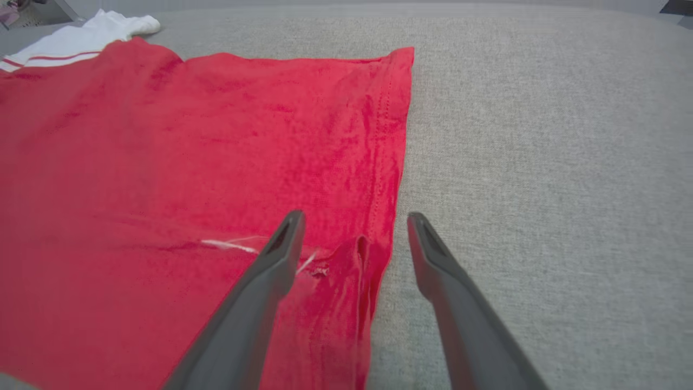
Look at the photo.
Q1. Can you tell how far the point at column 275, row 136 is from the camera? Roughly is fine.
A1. approximately 17 centimeters

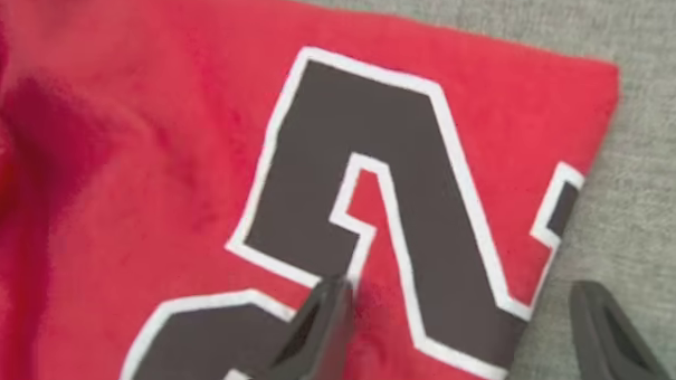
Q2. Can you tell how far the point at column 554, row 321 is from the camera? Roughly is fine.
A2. approximately 10 centimeters

